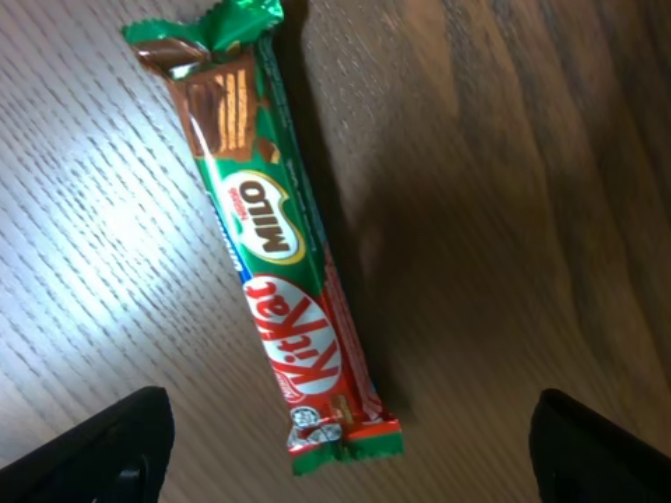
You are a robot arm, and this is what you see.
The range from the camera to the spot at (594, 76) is 4.8 inches.
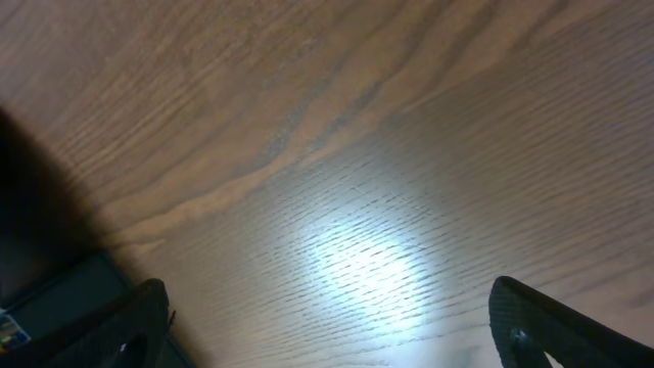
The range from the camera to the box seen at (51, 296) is 9.9 inches.
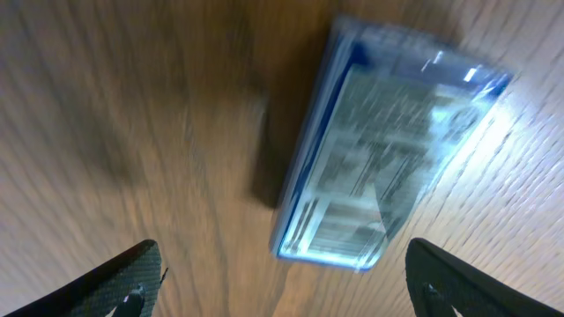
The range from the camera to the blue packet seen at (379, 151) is 2.8 inches.
